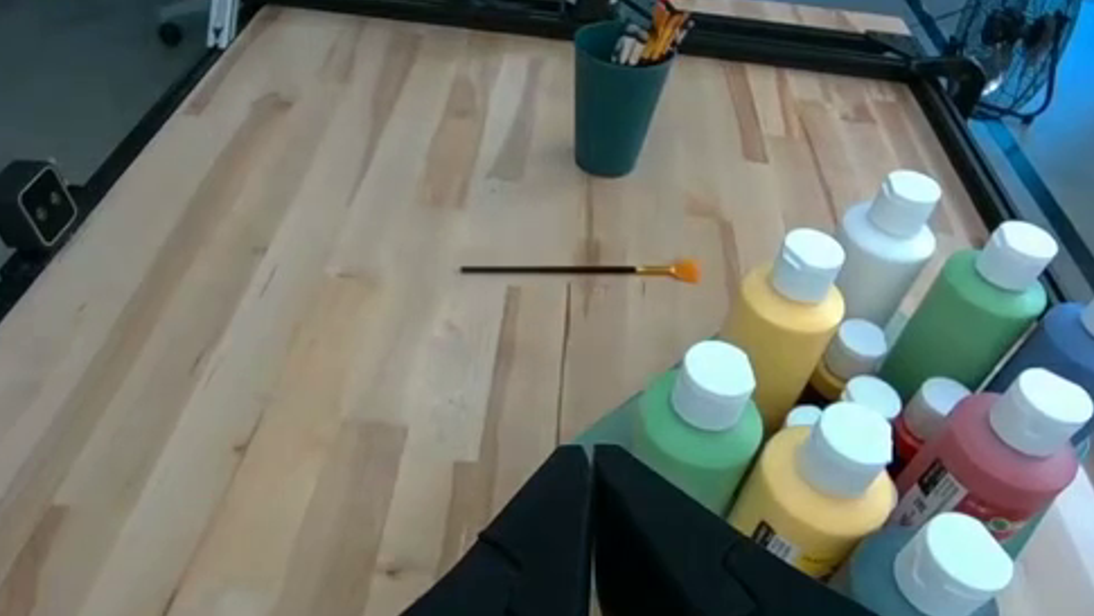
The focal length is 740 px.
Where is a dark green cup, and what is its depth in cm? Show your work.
Position in the image: (616, 89)
Edge pixels: (576, 98), (659, 98)
Size in the image = 659 - 576 = 83 px
Physical size: about 6.6 cm
Distance from the camera = focal length * physical size / size in the image = 740 * 6.6 / 83 = 58.8 cm
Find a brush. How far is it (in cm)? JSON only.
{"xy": [682, 271], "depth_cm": 55.6}
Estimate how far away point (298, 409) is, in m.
0.440
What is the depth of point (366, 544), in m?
0.385
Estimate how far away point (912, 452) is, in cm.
36.0
